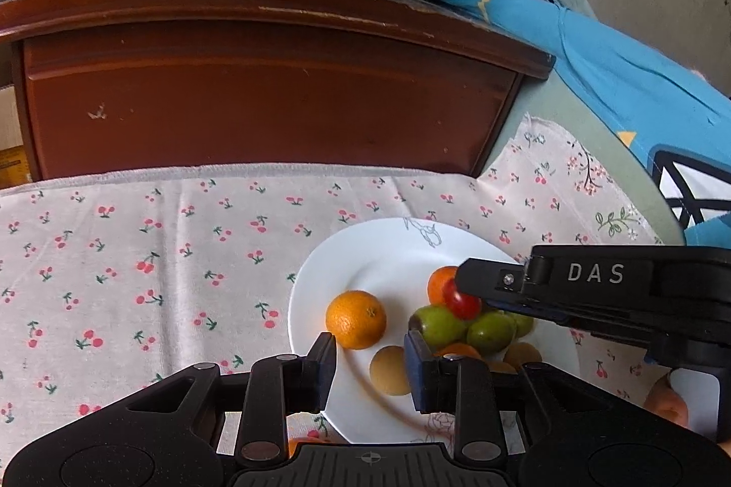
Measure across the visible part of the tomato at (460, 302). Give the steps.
Real span ~ 2.8 cm
Edge pixels: (442, 288), (477, 315)
Apparent span = sqrt((477 - 442)**2 + (315 - 288)**2) = 44 px
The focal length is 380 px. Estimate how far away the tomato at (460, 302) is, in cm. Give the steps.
Distance = focal length * real span / apparent span = 380 * 2.8 / 44 = 24.2 cm
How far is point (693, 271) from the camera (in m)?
0.071
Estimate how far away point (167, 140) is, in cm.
25.0
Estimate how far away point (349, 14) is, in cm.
22.0
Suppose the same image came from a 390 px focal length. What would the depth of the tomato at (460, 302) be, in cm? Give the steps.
Distance = focal length * real span / apparent span = 390 * 2.8 / 44 = 24.8 cm
